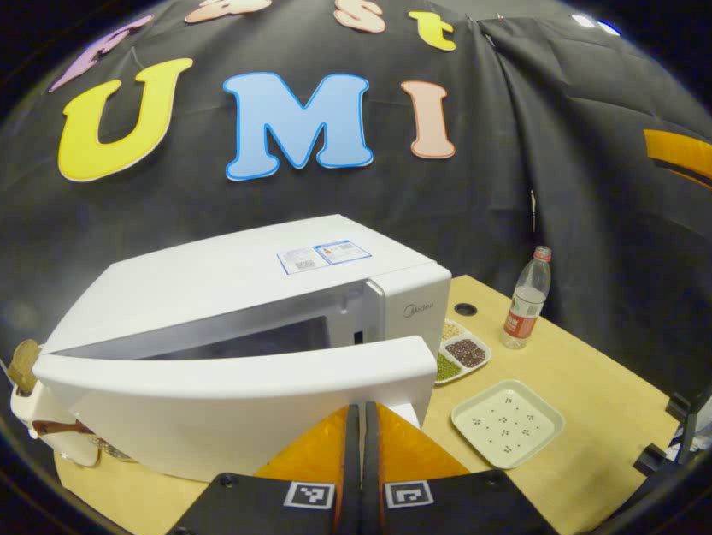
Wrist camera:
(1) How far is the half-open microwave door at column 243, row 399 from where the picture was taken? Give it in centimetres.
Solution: That's 11.2 centimetres.
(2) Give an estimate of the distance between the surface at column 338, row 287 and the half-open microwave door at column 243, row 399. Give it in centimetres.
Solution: That's roughly 12.9 centimetres.
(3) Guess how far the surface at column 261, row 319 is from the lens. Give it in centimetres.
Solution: 20.1 centimetres or so.
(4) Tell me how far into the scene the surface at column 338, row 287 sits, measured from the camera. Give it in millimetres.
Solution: I'd estimate 221 millimetres.
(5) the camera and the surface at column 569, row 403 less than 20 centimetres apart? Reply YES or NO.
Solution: NO.
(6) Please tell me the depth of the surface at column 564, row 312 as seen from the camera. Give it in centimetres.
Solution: About 72.1 centimetres from the camera.
